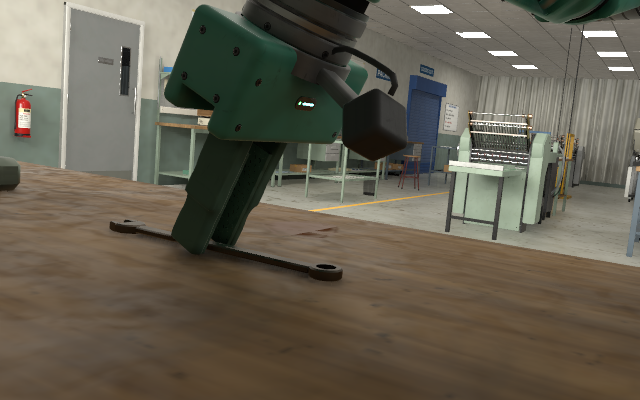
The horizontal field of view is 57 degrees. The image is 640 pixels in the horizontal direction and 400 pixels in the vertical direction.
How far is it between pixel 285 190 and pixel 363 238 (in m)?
8.378

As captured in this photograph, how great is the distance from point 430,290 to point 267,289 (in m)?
0.089

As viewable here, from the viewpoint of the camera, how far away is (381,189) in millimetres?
10339

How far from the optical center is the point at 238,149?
0.320m

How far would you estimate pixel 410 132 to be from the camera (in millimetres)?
15092

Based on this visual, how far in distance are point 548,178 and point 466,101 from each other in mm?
11381

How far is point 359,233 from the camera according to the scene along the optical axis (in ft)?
1.561

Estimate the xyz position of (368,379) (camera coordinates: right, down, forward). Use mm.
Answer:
(16, 59, 194)

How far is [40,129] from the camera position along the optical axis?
644.6 centimetres

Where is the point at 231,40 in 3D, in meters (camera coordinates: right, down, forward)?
(-0.041, -0.075, 0.275)

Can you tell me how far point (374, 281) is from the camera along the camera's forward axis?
324 mm

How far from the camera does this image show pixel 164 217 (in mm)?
471

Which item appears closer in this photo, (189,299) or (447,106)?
(189,299)

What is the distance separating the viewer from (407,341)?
0.233 m

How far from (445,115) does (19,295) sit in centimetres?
1757.2

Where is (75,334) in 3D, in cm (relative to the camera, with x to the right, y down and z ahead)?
(-8.8, 4.8, 21.1)

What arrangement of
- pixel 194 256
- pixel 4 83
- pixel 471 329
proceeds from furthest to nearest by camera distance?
pixel 4 83
pixel 194 256
pixel 471 329

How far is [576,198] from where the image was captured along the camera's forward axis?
12.127 metres

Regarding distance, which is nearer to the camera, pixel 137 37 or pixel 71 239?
pixel 71 239

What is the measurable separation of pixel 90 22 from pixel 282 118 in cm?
722.7

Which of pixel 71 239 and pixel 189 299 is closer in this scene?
pixel 189 299

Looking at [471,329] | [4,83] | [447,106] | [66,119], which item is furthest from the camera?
[447,106]

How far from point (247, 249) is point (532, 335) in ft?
0.562
